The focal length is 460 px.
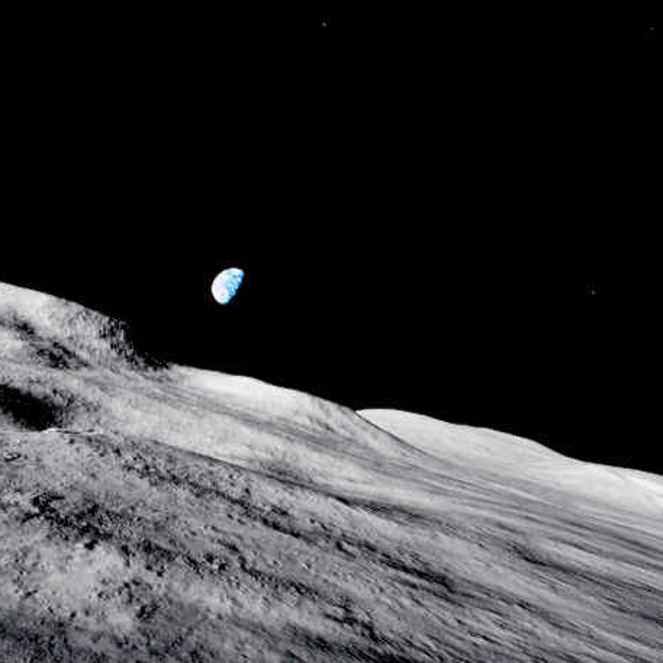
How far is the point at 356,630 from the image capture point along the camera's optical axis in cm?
1642

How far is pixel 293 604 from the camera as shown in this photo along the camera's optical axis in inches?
699

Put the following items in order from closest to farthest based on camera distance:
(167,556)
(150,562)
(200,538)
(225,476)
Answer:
(150,562), (167,556), (200,538), (225,476)

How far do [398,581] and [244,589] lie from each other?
10835mm

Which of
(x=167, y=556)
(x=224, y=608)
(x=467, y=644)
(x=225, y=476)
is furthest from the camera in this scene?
(x=225, y=476)

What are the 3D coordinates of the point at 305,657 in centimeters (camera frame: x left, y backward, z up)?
(78, -1302, -961)

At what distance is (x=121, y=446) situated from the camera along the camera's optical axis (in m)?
49.6

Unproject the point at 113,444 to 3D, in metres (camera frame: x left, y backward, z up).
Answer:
(23.84, -49.42, -12.73)

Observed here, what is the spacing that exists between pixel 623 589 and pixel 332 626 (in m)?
38.3

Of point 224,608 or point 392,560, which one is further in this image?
point 392,560

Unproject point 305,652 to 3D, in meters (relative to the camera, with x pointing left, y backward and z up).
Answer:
(0.81, -13.49, -9.78)

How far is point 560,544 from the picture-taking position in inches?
2391

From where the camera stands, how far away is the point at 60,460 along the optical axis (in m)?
35.9

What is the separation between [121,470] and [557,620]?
32933mm

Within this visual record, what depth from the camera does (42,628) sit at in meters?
11.6

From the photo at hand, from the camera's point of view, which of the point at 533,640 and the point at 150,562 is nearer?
the point at 150,562

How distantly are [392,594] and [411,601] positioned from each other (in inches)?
38.4

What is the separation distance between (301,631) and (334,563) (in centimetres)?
1102

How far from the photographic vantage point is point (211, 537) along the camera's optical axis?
25.3 m

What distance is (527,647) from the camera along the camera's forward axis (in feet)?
61.7

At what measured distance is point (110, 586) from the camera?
608 inches

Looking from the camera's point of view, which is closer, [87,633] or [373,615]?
[87,633]

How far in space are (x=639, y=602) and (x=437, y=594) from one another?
23.3m
